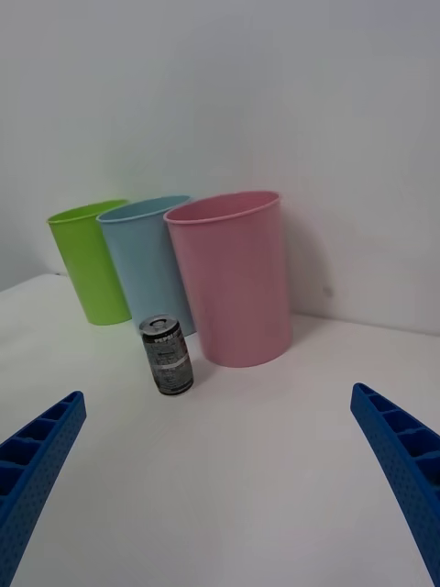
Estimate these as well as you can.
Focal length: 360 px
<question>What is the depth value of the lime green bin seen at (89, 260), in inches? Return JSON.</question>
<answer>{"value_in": 26.5}</answer>
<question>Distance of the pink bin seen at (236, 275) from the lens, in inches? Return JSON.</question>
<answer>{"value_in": 18.2}</answer>
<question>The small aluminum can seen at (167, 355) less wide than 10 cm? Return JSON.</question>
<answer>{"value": true}</answer>
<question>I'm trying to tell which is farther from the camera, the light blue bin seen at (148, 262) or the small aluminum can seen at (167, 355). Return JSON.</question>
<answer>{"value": "light blue bin"}</answer>
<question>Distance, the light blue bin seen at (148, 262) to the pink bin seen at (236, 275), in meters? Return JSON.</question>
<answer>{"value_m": 0.173}</answer>
